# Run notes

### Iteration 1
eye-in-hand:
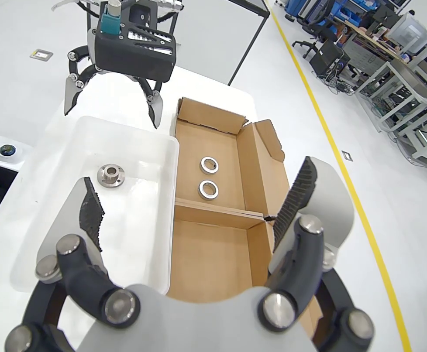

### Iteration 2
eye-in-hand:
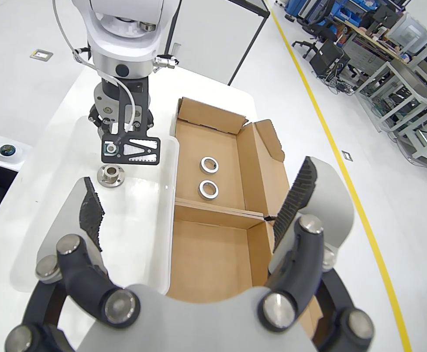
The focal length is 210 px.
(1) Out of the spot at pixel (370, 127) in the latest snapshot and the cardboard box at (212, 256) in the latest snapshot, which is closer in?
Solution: The cardboard box at (212, 256) in the latest snapshot
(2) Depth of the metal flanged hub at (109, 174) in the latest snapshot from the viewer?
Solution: 41.6 centimetres

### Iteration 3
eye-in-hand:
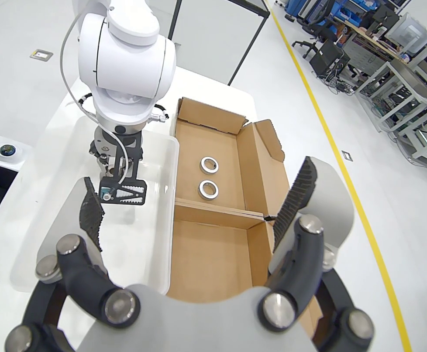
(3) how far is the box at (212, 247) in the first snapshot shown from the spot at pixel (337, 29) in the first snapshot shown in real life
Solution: 512.1 centimetres
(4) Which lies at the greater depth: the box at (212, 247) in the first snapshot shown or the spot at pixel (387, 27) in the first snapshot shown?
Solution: The spot at pixel (387, 27) in the first snapshot shown

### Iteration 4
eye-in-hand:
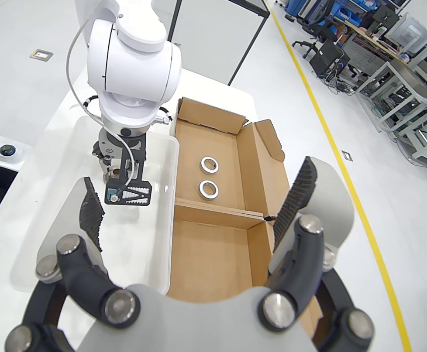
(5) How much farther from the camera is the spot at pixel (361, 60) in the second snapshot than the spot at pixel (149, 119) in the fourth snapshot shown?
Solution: 321.3 centimetres
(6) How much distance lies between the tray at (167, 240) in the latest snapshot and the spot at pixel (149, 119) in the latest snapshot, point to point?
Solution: 18.8 centimetres

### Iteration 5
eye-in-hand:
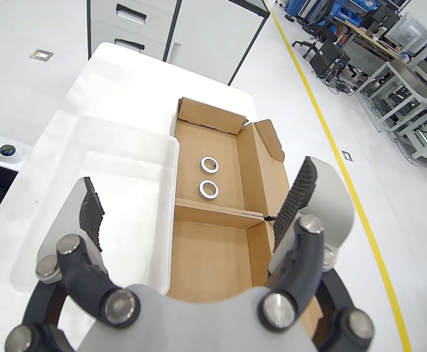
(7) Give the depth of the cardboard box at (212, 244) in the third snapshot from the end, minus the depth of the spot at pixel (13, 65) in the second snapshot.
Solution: -79.6 centimetres
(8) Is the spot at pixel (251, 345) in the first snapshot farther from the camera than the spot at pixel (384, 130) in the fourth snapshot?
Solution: Nope

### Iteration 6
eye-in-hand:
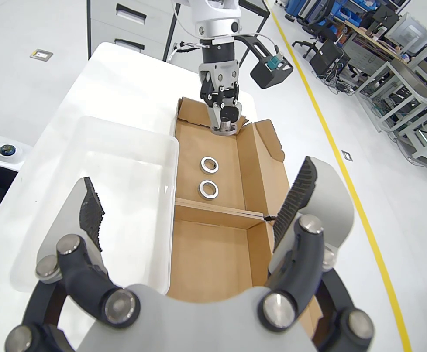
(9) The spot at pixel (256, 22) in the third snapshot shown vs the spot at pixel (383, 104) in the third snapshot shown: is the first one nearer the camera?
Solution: Yep
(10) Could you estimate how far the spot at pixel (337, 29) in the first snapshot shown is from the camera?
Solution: 387.2 centimetres
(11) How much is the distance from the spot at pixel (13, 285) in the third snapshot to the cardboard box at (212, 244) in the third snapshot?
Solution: 32.5 centimetres
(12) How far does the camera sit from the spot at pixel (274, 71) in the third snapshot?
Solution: 283.0 centimetres
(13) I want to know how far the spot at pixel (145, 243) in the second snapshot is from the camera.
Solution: 40.4 centimetres
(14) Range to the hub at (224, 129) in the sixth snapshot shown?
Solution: 42.3 centimetres
